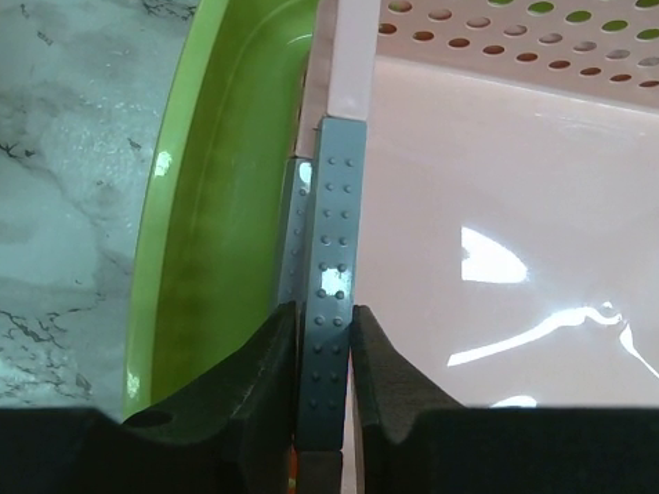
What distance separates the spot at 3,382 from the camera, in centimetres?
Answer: 22.7 centimetres.
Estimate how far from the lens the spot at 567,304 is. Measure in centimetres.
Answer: 24.8 centimetres.
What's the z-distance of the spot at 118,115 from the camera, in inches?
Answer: 9.3 inches.
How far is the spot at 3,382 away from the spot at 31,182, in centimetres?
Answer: 8.4 centimetres.
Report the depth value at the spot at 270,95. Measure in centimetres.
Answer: 24.6 centimetres.
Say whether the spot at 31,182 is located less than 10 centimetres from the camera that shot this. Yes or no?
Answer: No.
